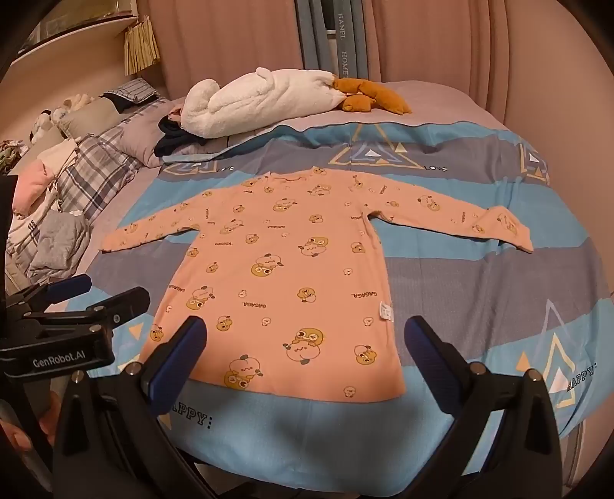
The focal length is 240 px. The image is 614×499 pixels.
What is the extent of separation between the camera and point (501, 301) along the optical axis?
0.225m

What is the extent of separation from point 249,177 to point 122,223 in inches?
15.34

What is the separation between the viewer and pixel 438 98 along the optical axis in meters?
0.712

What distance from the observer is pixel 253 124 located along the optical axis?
0.594 metres

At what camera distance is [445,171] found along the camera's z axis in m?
0.423

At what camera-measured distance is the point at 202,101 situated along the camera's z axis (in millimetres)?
549

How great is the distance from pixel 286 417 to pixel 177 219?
42.3cm

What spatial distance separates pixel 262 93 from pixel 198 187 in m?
0.314

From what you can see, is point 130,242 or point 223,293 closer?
point 223,293

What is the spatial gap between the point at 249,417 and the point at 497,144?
2.400 ft

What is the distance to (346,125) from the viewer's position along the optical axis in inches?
20.68

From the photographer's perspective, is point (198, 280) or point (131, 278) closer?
point (198, 280)

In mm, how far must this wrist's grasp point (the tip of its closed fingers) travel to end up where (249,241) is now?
241

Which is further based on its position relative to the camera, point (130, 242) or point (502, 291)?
point (130, 242)

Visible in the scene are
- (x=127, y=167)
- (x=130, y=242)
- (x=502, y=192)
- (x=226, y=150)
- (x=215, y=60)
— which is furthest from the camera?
(x=215, y=60)

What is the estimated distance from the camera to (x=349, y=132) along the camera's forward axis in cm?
53.4

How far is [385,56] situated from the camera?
843mm

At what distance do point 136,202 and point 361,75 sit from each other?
1.010 metres

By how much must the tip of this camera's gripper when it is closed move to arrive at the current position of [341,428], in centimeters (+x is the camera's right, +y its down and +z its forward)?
(2.8, 12.1, 3.5)

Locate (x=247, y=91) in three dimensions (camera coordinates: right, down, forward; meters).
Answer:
(-0.172, -0.449, 0.534)

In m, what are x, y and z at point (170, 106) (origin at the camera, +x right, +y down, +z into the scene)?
(-0.673, -0.708, 0.845)

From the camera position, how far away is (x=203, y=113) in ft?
1.847

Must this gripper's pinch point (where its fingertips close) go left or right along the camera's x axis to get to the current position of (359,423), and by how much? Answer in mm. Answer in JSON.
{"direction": "right", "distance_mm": 44}

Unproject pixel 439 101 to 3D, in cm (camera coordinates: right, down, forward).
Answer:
(51.9, -59.2, 68.8)

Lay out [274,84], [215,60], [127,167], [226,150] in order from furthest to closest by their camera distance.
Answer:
[215,60], [127,167], [226,150], [274,84]

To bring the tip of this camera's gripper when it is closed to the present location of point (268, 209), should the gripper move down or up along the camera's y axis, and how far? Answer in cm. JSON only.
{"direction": "up", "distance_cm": 10.9}

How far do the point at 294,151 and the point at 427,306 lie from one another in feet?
1.628
